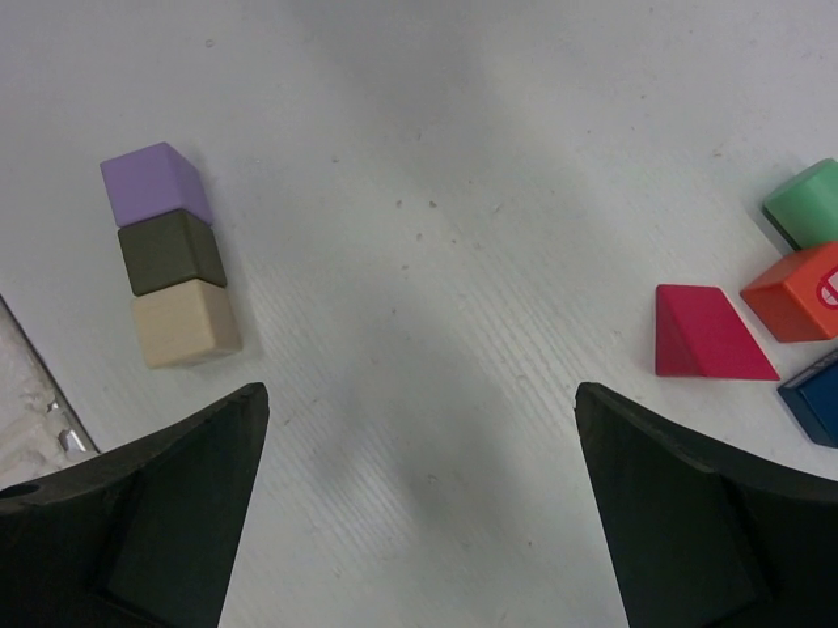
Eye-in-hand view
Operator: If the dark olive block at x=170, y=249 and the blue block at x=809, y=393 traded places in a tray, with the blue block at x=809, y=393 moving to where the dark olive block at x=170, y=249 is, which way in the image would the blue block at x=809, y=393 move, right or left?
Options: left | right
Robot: left
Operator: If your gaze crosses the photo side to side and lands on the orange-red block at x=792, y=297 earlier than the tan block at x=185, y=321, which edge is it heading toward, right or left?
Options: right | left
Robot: left
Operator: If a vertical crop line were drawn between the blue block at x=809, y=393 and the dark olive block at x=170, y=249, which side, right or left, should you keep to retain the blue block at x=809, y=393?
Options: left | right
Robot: right
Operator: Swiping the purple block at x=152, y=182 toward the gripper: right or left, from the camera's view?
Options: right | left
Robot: right
